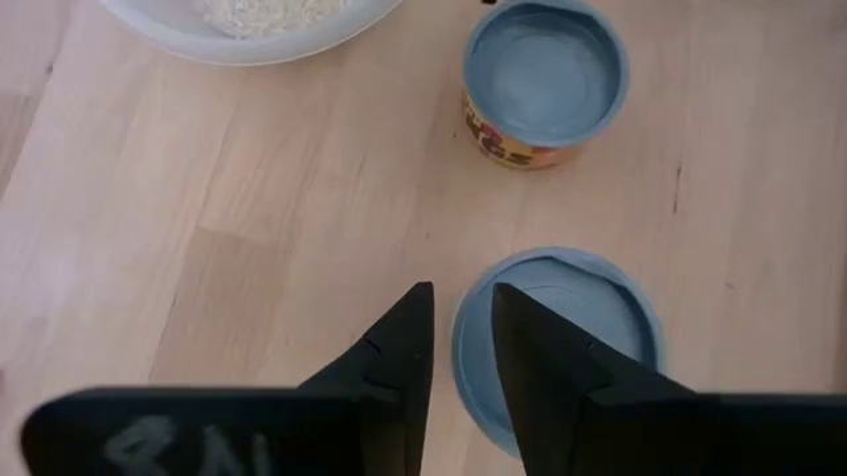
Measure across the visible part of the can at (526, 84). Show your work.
Real size ≈ 6.5 cm
Edges: (465, 84), (627, 84)
Size in pixels = 627 - 465 = 162 px
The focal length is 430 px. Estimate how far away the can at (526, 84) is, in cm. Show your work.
Distance from the camera = focal length · real size / size in pixels = 430 · 6.5 / 162 = 17.3 cm
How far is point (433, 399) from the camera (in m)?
0.178
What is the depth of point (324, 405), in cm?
3.4
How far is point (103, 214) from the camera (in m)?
0.194
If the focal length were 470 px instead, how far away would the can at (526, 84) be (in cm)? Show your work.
Distance from the camera = focal length · real size / size in pixels = 470 · 6.5 / 162 = 18.9 cm
